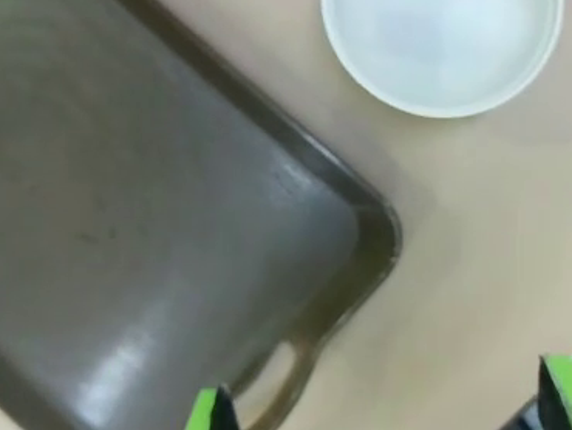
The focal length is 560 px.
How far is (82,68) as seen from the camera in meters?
0.291

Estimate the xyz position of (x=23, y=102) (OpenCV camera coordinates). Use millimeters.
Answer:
(-155, -62, 300)

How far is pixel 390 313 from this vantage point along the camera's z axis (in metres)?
0.320

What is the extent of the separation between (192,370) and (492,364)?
18.3 cm

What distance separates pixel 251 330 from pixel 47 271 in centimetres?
13.1

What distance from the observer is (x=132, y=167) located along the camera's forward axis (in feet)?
0.991

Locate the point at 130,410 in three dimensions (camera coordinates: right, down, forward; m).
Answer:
(-0.103, 0.127, 0.343)

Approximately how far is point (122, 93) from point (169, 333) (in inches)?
5.50

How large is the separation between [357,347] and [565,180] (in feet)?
0.516

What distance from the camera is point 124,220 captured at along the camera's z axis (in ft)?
1.020

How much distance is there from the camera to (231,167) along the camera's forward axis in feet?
0.985

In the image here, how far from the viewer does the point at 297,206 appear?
0.995ft

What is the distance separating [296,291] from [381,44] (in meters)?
0.142

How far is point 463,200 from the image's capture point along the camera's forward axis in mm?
304

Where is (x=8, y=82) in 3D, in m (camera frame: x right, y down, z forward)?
(-0.166, -0.074, 0.299)

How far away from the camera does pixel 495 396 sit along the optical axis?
0.327m

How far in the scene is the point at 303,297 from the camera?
0.310 meters

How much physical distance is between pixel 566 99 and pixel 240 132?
0.186 metres
